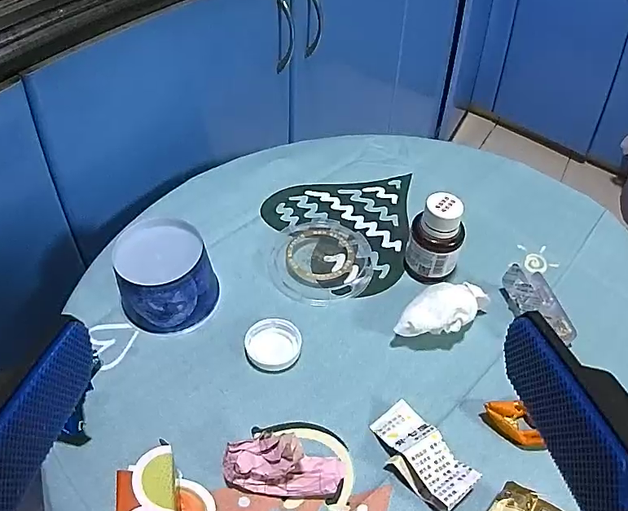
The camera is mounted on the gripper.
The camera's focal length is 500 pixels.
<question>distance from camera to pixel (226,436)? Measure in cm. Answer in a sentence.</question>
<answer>Relative to the camera, pixel (226,436) sits at a depth of 31.6 cm.</answer>
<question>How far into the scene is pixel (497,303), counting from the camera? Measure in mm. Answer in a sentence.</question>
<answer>The distance between the lens and pixel (497,303) is 398 mm.</answer>
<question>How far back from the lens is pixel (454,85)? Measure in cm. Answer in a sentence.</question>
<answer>The z-distance from the camera to pixel (454,85) is 139.5 cm.</answer>
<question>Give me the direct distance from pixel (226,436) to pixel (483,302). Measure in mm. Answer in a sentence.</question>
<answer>The real-world distance between pixel (226,436) and pixel (483,302) is approximately 217 mm.</answer>
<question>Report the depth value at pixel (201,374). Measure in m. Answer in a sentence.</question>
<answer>Pixel (201,374) is at a depth of 0.348 m.</answer>
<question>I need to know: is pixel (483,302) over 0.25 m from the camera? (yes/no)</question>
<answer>Yes.</answer>
